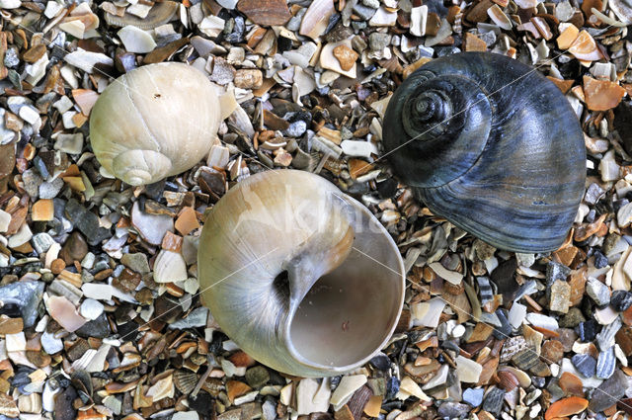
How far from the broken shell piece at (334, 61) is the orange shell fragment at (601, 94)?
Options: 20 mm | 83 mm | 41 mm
41 mm
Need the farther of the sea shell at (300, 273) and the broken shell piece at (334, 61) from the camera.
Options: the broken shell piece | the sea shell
the broken shell piece
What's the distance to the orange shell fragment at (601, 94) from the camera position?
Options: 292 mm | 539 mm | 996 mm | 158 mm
158 mm
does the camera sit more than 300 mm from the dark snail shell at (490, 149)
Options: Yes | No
No
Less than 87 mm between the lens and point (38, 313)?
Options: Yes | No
No
